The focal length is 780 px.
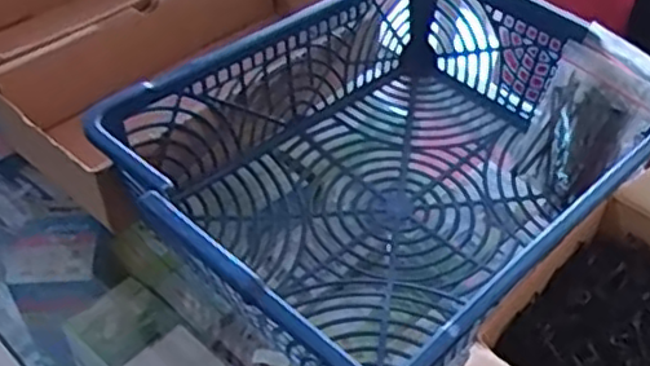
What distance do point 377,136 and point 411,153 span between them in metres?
0.030

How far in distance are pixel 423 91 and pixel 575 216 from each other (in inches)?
9.18

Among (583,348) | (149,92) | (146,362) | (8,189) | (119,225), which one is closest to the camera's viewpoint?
(583,348)

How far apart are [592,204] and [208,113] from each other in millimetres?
236

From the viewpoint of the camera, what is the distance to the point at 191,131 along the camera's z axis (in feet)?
1.574

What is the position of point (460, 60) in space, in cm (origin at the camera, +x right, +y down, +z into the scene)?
(10.3, -9.3, 57.7)

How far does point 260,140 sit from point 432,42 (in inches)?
6.46

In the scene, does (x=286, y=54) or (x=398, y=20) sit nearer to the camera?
(x=286, y=54)

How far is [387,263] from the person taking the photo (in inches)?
18.11

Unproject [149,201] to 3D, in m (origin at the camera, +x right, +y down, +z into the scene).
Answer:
(-0.082, 0.008, 0.376)

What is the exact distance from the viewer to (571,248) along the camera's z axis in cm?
38.2

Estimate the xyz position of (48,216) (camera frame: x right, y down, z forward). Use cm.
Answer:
(-22.2, 2.7, 65.2)

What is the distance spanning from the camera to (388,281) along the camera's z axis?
0.450m

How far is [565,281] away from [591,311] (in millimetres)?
19

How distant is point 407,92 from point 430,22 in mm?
57

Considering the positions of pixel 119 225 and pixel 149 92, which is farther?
pixel 119 225

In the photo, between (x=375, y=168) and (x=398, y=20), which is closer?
(x=375, y=168)

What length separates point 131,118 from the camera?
1.445ft

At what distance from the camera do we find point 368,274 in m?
0.454

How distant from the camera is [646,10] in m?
1.540

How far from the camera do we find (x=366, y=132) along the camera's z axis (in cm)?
55.0

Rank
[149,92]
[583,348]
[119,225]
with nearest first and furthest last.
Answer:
[583,348], [149,92], [119,225]

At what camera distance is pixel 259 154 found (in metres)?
0.524
